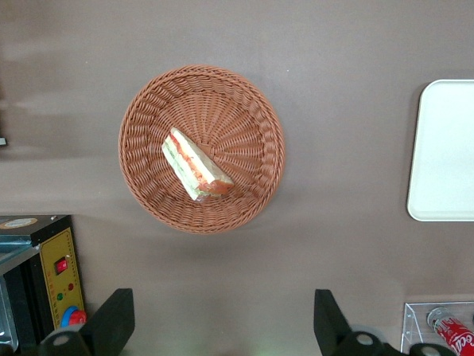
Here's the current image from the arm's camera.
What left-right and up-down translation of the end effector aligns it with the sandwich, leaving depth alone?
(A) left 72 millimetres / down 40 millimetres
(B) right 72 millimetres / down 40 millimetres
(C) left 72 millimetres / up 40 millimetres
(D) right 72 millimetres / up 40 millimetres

(C) left 72 millimetres / up 40 millimetres

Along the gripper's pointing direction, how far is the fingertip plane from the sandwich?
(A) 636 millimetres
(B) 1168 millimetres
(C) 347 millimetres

(C) 347 millimetres

